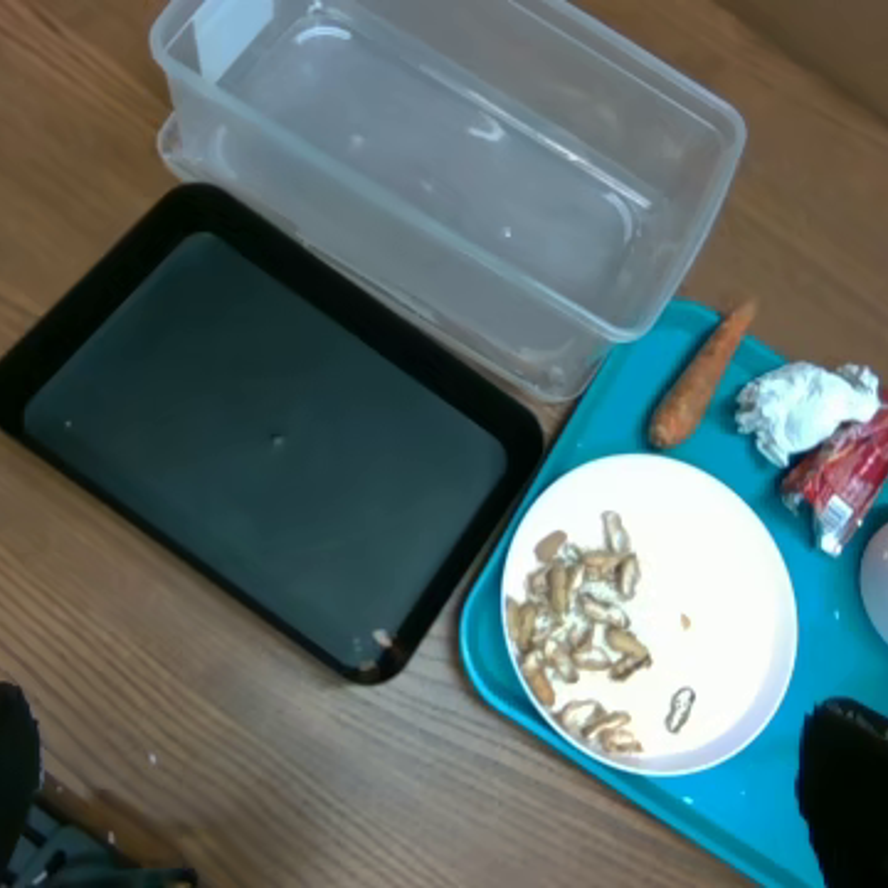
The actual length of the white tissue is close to 0.088 m.
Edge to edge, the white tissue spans 0.052 m.
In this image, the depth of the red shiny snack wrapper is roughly 0.515 m.
